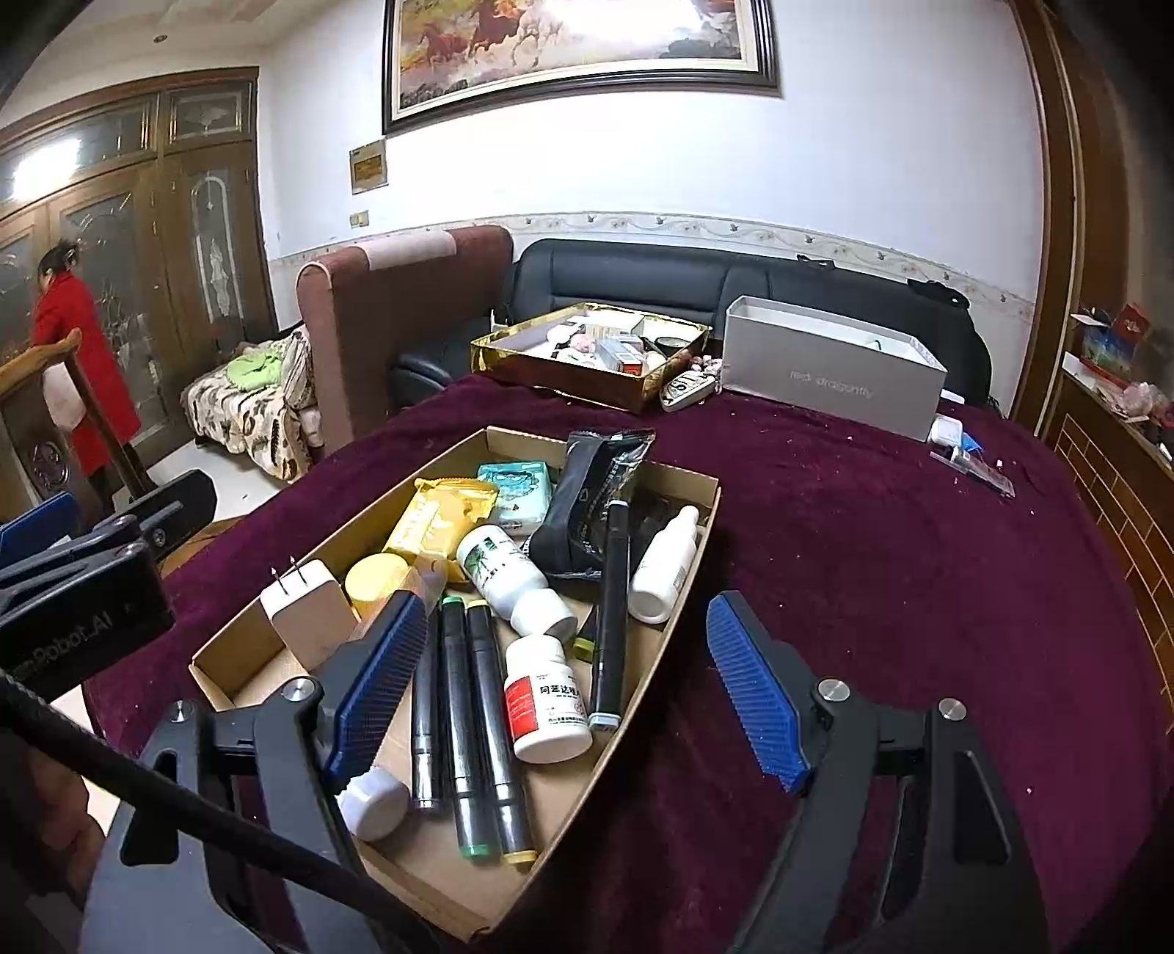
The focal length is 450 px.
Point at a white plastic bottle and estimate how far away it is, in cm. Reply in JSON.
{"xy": [654, 591], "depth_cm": 23.2}
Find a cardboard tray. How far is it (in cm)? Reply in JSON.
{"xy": [503, 356], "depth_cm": 50.9}
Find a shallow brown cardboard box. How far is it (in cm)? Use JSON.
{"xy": [242, 664], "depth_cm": 19.4}
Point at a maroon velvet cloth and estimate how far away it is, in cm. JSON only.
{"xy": [919, 588], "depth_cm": 24.7}
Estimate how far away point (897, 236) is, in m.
1.116
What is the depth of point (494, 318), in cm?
160.9
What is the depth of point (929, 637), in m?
0.211
